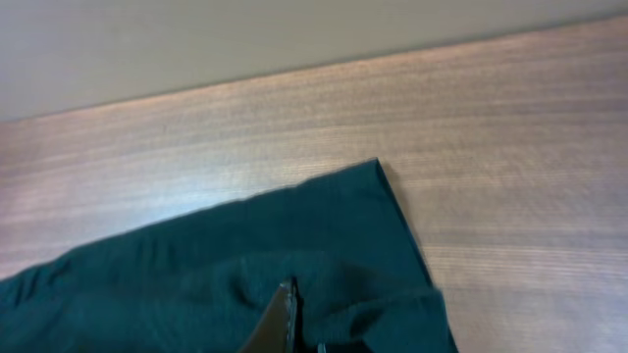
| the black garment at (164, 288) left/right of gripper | left |
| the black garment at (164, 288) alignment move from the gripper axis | 15 centimeters to the left; 17 centimeters down |
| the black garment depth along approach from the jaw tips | 18 centimeters |
